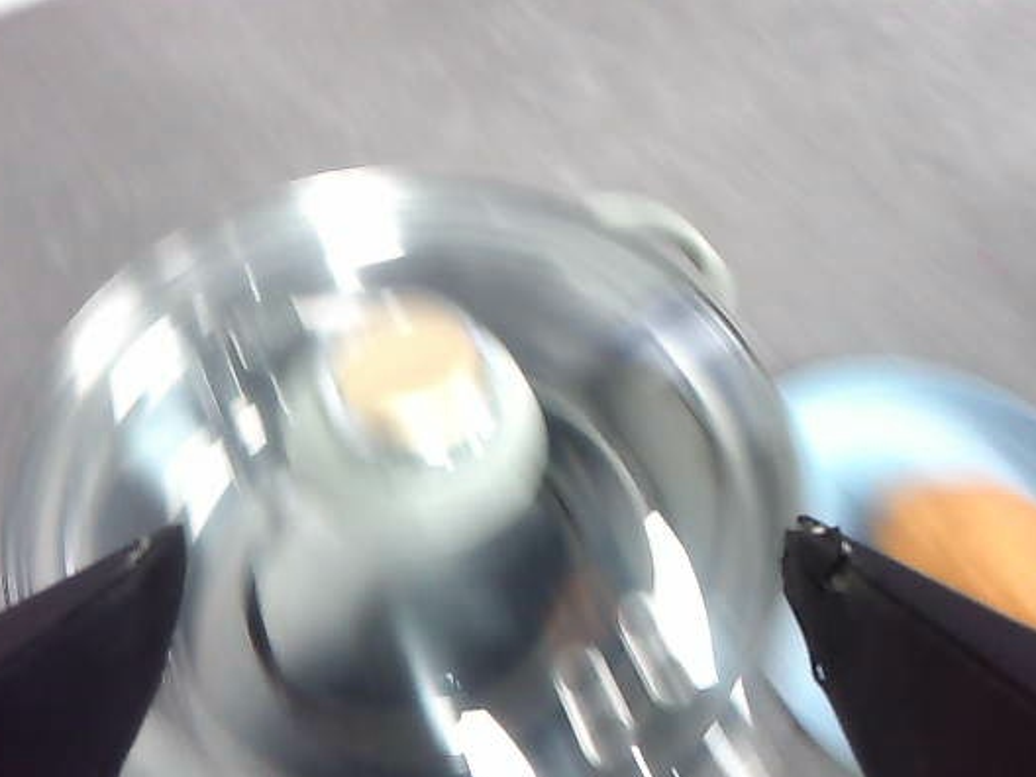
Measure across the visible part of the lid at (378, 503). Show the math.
True span ≈ 24.0 cm
Endpoints: (6, 507), (791, 500)
Span in the image = sqrt((791 - 6)^2 + (507 - 500)^2) = 785 px
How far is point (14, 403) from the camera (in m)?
0.44
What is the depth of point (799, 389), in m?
0.44
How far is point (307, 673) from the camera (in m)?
0.29
